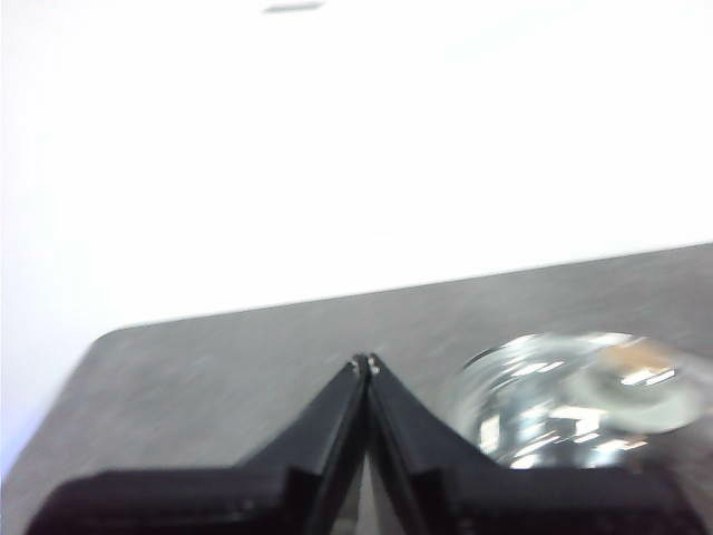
Depth estimate for the lid at pixel [579, 395], please. 32.5cm
distance camera point [140, 235] 79.9cm
Figure out whether point [459, 176] or point [243, 361] is nearer the camera. point [243, 361]
distance from camera to point [226, 213]? 80.6cm
Point [489, 94] and point [619, 389]: which of them is farther from the lens? point [489, 94]
Need depth of point [612, 360] from the camera. 31.8cm
What distance is there between point [612, 360] and the lid at pixel [579, 395]? 3.0cm
